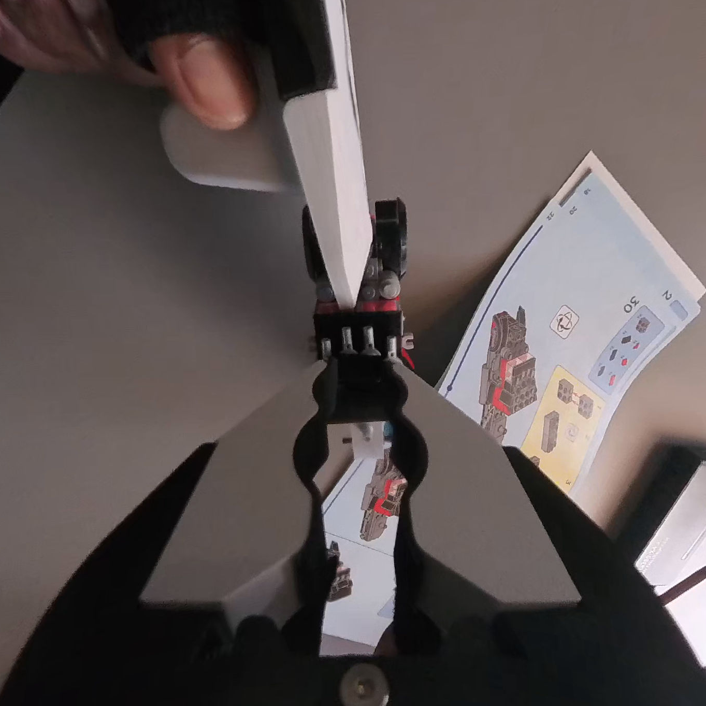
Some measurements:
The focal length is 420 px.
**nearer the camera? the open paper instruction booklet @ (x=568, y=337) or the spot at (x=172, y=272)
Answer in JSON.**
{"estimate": "spot at (x=172, y=272)"}

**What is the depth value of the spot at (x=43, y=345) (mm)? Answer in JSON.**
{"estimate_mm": 219}

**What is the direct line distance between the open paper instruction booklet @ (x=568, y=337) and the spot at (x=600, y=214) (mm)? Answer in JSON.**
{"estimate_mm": 69}

